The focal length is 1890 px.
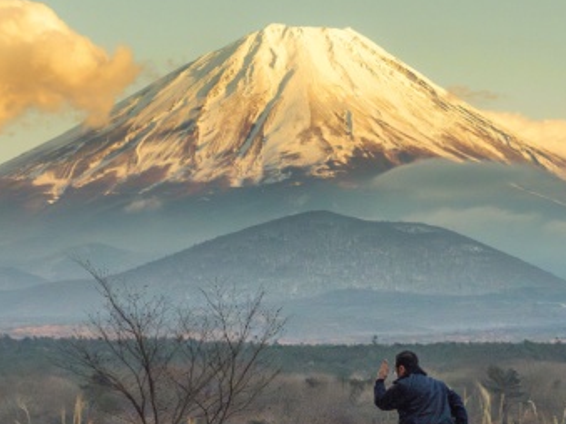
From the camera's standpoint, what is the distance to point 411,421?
1779 cm

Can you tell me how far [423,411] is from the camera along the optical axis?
1772 cm

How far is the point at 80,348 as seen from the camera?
3435 cm

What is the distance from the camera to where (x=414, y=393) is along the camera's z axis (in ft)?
57.9

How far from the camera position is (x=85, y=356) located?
34252 millimetres

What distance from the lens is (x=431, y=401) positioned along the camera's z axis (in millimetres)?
17709

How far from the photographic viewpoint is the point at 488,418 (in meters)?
24.0

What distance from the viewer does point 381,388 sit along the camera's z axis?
687 inches

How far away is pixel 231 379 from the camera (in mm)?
31691
